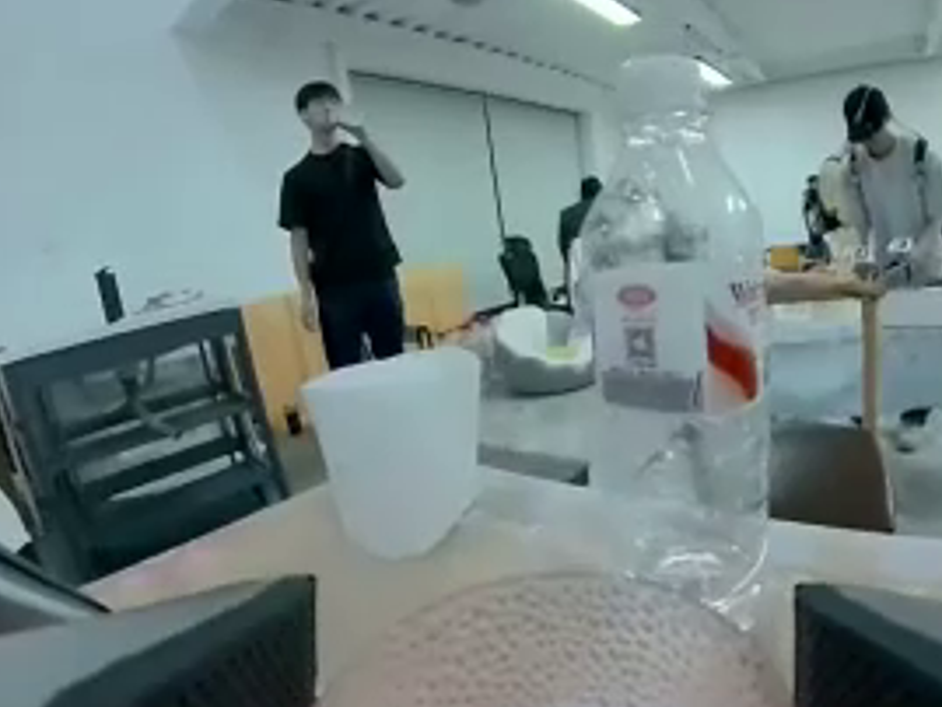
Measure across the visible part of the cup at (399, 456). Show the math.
Physical size: about 9.2 cm
Edges: (332, 475), (477, 435)
Apparent size = sqrt((477 - 332)^2 + (475 - 435)^2) = 150 px
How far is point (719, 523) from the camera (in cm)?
17.5
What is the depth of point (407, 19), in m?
3.45
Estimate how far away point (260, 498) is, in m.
1.79
